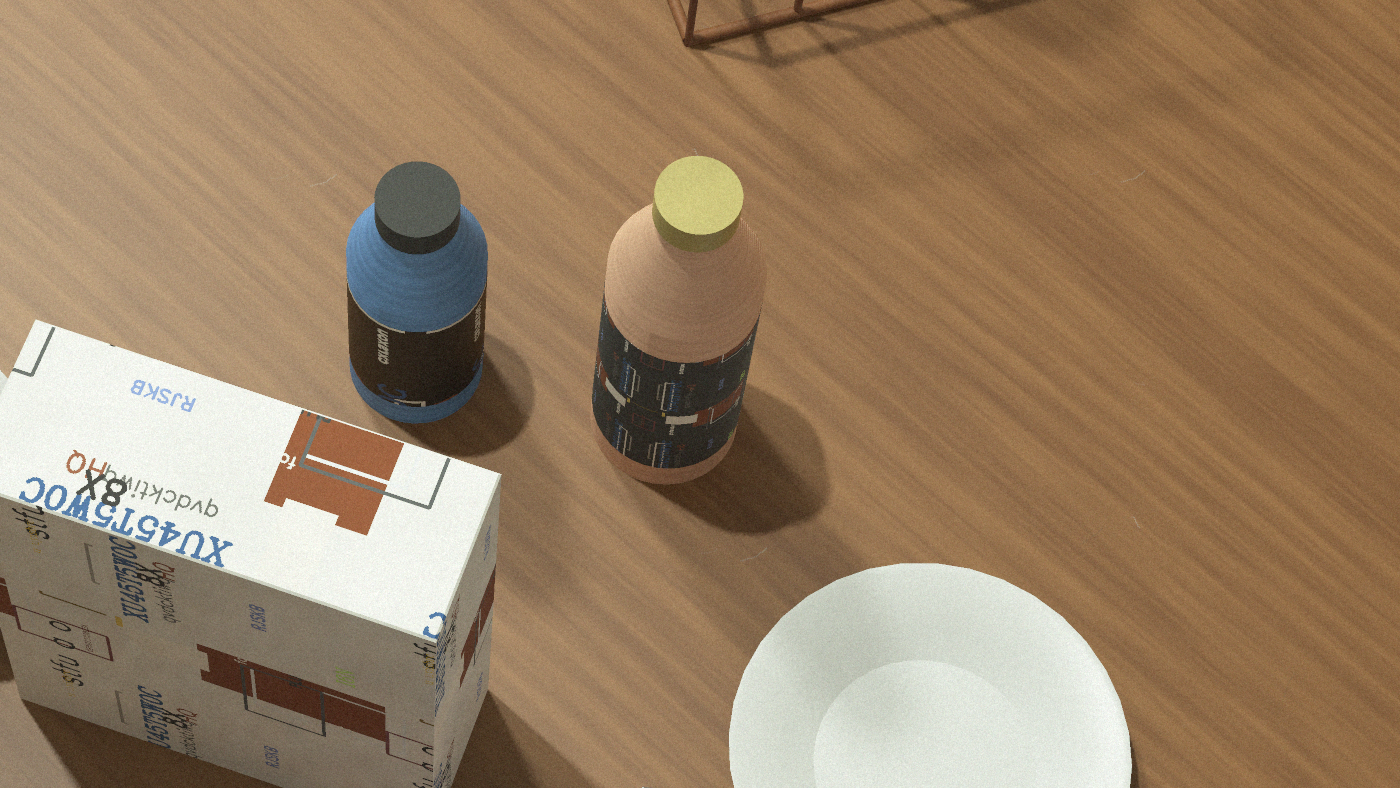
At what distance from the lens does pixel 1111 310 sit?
1392 mm

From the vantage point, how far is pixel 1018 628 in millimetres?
1315

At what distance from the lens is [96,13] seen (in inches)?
55.66

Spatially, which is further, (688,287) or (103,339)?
(103,339)

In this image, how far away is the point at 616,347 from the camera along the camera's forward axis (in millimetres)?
1265

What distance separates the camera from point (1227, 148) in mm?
1427

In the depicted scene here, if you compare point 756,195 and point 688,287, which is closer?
point 688,287

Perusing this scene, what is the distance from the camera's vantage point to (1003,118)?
4.674 ft

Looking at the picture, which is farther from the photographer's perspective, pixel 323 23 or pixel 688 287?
pixel 323 23

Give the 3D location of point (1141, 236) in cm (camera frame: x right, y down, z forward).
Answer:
(17.4, -6.2, 140.7)

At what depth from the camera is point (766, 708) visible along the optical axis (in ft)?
4.247

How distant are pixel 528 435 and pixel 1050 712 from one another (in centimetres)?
22.2

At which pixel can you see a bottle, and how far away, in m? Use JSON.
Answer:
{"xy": [678, 326], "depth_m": 1.229}

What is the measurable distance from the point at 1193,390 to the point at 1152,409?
0.019 m

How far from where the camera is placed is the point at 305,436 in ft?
3.704

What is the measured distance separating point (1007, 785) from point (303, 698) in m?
0.272

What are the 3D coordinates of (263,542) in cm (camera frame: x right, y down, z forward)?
(-13.6, 4.6, 111.3)

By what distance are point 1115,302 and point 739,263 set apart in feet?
0.743
